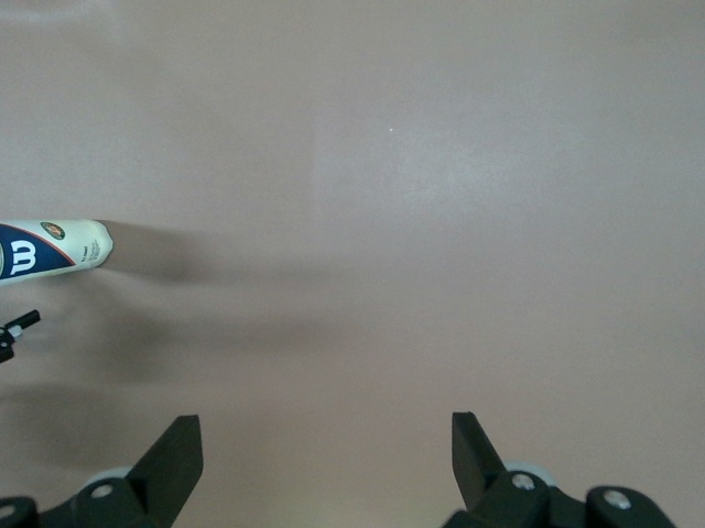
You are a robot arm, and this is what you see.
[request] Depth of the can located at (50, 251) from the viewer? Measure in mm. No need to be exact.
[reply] 493 millimeters
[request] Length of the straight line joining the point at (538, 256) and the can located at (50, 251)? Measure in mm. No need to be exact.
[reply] 639 millimeters
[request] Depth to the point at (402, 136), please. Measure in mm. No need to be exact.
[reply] 607 millimeters
